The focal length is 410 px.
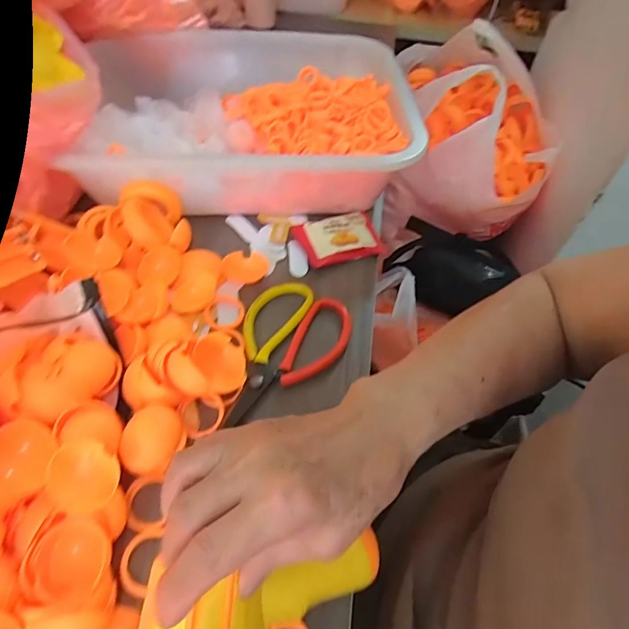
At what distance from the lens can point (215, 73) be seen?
57.3 cm

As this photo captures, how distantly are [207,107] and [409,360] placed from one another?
0.411 metres

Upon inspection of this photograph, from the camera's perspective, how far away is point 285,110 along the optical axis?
0.421 m

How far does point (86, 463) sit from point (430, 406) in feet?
0.668

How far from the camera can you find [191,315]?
35.9cm

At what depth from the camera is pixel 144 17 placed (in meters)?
0.511

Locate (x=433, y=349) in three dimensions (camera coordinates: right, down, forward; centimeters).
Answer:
(7.5, 2.2, 26.1)

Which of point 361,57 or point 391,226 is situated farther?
point 391,226

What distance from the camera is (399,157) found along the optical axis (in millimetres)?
381

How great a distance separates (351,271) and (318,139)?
13.2cm

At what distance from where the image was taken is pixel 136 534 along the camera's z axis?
26.1 cm

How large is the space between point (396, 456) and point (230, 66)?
575mm

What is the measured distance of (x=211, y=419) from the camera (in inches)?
12.19

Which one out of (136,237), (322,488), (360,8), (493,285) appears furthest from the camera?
(360,8)

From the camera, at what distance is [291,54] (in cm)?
54.3

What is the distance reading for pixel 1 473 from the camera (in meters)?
0.238

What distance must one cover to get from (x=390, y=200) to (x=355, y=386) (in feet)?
1.826

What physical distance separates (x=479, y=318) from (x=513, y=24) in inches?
34.65

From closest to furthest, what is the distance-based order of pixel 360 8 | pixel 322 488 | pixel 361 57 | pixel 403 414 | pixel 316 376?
pixel 322 488 → pixel 403 414 → pixel 316 376 → pixel 361 57 → pixel 360 8

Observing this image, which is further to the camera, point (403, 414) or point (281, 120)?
point (281, 120)

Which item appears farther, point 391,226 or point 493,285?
point 391,226

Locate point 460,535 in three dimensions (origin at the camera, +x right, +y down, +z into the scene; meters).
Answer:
(0.095, 0.144, 0.267)

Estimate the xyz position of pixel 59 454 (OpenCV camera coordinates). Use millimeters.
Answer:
(-150, 83, 242)
